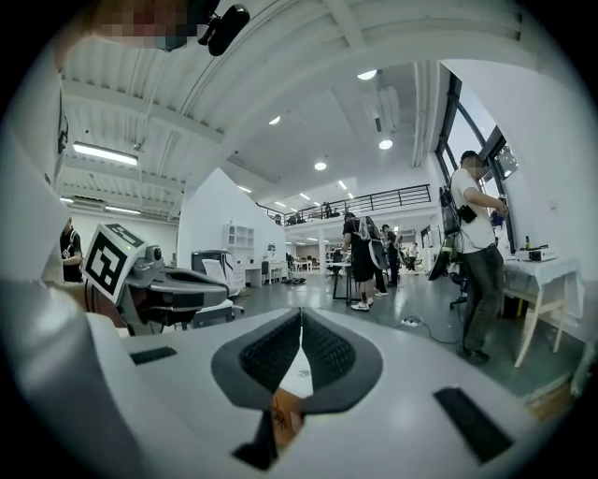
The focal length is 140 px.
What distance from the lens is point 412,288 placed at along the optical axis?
9.732 feet

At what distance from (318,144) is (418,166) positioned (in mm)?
4691

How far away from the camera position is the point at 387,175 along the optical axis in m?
5.834

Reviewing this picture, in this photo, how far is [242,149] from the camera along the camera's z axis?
223.59 inches

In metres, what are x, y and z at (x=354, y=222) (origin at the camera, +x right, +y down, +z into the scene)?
(0.846, -0.273, 2.183)

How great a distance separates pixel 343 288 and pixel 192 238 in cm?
407.1

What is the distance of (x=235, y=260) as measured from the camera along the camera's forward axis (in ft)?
13.264

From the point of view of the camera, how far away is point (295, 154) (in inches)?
245.76

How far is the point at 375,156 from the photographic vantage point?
18.623 ft

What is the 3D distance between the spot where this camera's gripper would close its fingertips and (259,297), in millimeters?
3567

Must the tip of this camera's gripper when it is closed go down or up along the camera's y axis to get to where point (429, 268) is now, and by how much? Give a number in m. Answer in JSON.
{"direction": "down", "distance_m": 1.101}

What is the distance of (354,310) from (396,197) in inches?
217.75

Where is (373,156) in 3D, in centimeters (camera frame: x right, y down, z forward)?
(337.4, -390.5, 571.4)

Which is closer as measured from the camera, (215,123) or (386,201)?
(215,123)

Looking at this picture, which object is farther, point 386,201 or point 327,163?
point 327,163

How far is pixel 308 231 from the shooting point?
7.634 meters

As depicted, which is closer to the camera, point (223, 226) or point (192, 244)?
point (192, 244)

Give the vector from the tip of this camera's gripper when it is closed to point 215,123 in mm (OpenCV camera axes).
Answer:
(-1167, -1615, 1309)

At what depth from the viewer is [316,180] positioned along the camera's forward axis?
7.590 metres

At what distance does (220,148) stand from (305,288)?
392.7cm

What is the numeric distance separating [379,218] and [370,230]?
14.975 feet

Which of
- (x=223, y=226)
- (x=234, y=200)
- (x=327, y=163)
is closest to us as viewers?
(x=223, y=226)

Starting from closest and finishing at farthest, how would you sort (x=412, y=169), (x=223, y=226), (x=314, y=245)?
(x=223, y=226) < (x=412, y=169) < (x=314, y=245)

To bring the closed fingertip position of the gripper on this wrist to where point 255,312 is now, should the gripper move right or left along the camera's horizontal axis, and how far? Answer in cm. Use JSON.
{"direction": "left", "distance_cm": 79.2}

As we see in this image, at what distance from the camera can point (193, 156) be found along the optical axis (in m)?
1.932

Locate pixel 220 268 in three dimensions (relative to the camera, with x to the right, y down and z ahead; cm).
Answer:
(-119.0, 43.4, 185.9)

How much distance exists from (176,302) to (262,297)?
3.427m
